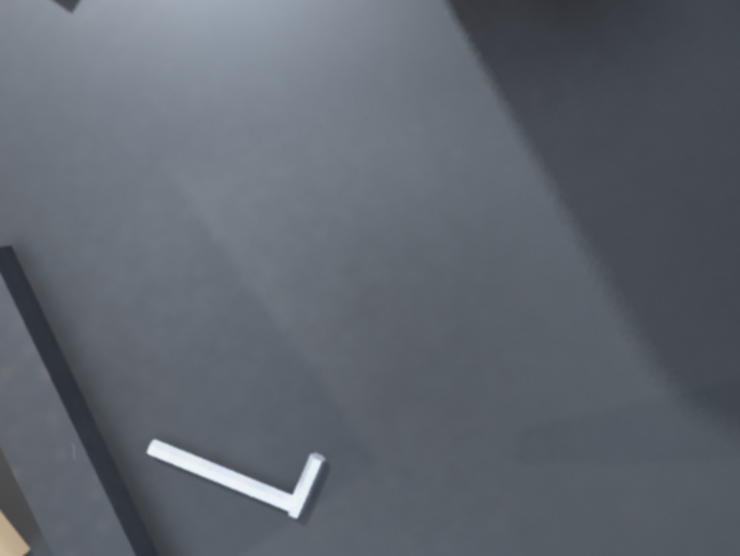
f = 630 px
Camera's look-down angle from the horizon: 83 degrees
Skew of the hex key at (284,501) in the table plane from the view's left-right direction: 23 degrees
